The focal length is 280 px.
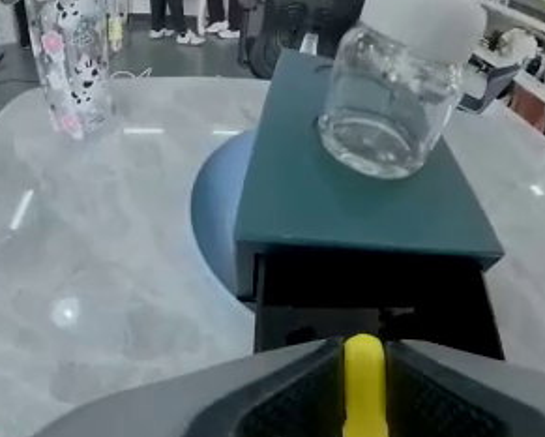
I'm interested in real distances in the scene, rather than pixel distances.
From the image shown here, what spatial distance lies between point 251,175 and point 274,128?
4.6cm

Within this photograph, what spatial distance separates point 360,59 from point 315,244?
0.09 metres

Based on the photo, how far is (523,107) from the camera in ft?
6.67

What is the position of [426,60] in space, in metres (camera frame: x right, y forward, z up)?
(0.066, 0.105, 0.073)

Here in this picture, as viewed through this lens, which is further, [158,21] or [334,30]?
[158,21]

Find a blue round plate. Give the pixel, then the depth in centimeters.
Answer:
[214,227], 20.5 centimeters

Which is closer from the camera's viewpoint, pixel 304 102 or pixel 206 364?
pixel 206 364

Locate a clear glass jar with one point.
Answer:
(392, 87)

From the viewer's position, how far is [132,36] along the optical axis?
8.613 ft

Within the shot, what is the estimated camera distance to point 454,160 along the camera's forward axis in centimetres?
18.1

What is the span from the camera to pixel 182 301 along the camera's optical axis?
0.21 meters

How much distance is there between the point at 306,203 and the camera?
5.43 inches

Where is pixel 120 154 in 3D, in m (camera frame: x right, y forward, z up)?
(-0.165, 0.303, 0.065)

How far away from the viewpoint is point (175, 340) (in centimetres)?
19.0

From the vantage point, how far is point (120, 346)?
18.4cm

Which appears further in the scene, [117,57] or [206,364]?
[117,57]

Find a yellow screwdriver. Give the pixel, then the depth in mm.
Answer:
[366, 436], 96 mm

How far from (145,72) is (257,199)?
99.25 inches

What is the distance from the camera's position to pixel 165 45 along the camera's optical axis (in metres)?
2.55

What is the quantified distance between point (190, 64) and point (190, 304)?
2580 millimetres
